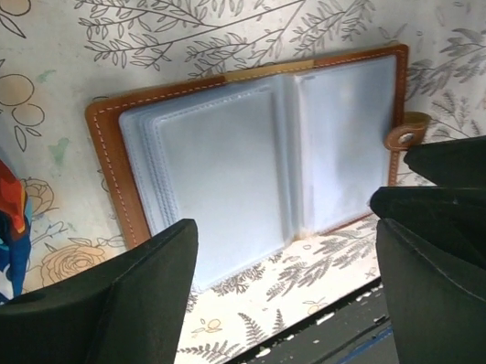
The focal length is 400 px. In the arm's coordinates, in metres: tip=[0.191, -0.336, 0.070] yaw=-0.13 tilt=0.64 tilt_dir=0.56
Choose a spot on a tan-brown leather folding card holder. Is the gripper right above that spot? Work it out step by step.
Tan-brown leather folding card holder: at (261, 159)
Going straight down, the gripper lands at: (237, 170)
Offset right in the image ≈ 0.012 m
Offset up in the image ≈ 0.003 m
Image right, in the arm's axes = (cos(yaw), sin(yaw)) = (cos(-0.13), sin(-0.13)) = (0.992, -0.130)
Image up, in the arm's axes = (-sin(yaw), cos(yaw)) = (0.130, 0.992)
Move = offset right * image right + offset up * image up = 0.012 * (0.992, -0.130) + 0.003 * (0.130, 0.992) = (0.012, 0.001) m
New position = tip + move = (0.191, -0.336) + (0.012, 0.001) = (0.203, -0.335) m
Length of the move = sqrt(0.012^2 + 0.001^2) = 0.012 m
Lined up (within 0.02 m)? 0.012 < 0.02, so yes
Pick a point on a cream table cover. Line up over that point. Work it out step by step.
Cream table cover: at (178, 4)
Going straight down, the gripper lands at: (237, 170)
Offset right in the image ≈ -0.017 m
Offset up in the image ≈ 0.072 m
Image right, in the arm's axes = (cos(yaw), sin(yaw)) = (cos(-0.13), sin(-0.13)) = (0.992, -0.130)
Image up, in the arm's axes = (-sin(yaw), cos(yaw)) = (0.130, 0.992)
Move = offset right * image right + offset up * image up = -0.017 * (0.992, -0.130) + 0.072 * (0.130, 0.992) = (-0.008, 0.074) m
New position = tip + move = (0.191, -0.336) + (-0.008, 0.074) = (0.183, -0.262) m
Length of the move = sqrt((-0.008)^2 + 0.074^2) = 0.074 m
Already lined up (within 0.02 m)? 0.074 >= 0.02, so no
